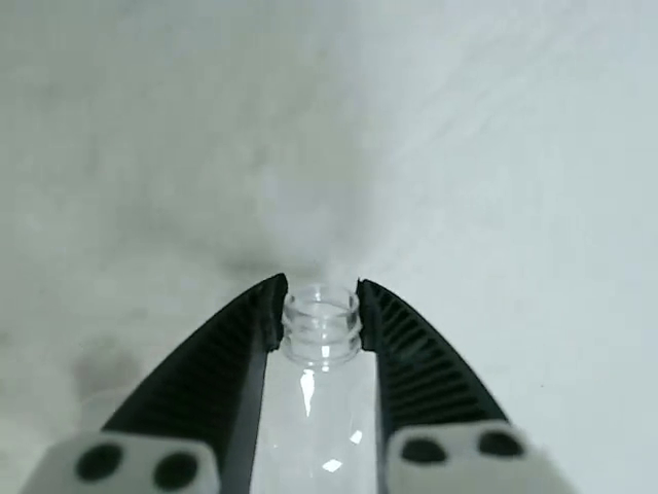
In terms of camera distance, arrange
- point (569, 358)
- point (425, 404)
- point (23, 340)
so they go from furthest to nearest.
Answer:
point (569, 358)
point (23, 340)
point (425, 404)

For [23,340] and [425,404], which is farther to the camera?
[23,340]

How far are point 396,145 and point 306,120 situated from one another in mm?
29

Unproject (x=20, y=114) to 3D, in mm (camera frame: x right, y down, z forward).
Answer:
(-71, -30, 110)

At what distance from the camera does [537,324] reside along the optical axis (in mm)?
172

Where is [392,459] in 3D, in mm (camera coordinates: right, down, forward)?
(11, 35, 76)

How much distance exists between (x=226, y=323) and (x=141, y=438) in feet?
0.124

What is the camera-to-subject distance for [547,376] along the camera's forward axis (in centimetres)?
17.8

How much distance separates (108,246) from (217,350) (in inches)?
1.86

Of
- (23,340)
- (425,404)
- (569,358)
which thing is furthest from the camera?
(569,358)

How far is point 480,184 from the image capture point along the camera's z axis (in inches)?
5.99

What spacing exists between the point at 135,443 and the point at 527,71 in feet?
0.476

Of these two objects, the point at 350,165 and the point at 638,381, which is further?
the point at 638,381

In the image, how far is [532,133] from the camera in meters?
0.152

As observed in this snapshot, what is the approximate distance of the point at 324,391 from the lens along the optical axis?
0.156 meters

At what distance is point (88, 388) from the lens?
0.136 m

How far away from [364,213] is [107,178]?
0.238 feet

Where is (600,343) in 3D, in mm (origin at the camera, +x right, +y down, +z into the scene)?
(107, 39, 181)

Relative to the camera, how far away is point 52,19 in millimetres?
107

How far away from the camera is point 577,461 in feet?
0.644

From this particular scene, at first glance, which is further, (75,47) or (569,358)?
(569,358)

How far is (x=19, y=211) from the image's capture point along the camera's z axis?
11.6 centimetres

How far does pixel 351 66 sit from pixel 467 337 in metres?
0.100
